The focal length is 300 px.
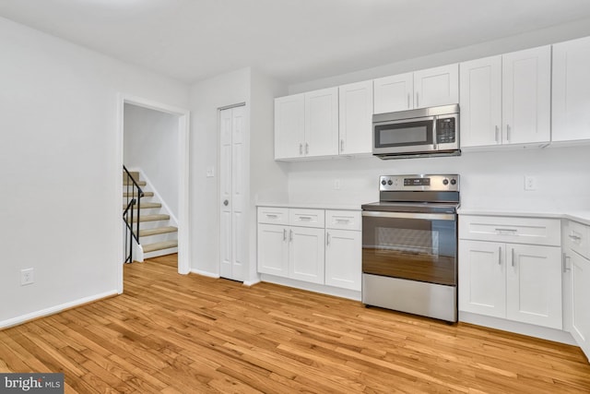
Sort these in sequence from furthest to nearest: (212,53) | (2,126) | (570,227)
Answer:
(212,53), (2,126), (570,227)

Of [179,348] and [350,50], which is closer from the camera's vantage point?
[179,348]

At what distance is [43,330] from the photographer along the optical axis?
235 centimetres

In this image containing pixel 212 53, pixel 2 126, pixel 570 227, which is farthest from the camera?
pixel 212 53

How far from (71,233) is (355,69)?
3.36 meters

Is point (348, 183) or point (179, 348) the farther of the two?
point (348, 183)

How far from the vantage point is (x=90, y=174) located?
296 centimetres

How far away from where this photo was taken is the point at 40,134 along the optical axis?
8.57 ft

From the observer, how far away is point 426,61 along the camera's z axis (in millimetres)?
3115

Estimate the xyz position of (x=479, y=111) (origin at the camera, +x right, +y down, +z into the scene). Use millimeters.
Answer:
(1573, -730, 2576)

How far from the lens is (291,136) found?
141 inches

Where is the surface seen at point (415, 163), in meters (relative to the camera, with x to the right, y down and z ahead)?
(1.25, -0.34, 3.13)

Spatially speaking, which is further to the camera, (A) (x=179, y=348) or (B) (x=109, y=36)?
(B) (x=109, y=36)

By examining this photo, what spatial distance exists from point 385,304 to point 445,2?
8.11 feet

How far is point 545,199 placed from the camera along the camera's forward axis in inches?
102

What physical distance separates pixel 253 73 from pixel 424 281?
280 centimetres

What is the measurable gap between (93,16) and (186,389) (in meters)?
2.77

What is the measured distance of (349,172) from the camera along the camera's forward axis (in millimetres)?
3537

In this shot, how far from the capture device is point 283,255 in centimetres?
336

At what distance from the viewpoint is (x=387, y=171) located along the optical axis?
329cm

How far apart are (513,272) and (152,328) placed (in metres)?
2.81

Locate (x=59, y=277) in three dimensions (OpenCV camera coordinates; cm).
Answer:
(-214, 73, 275)

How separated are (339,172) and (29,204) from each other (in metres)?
2.99
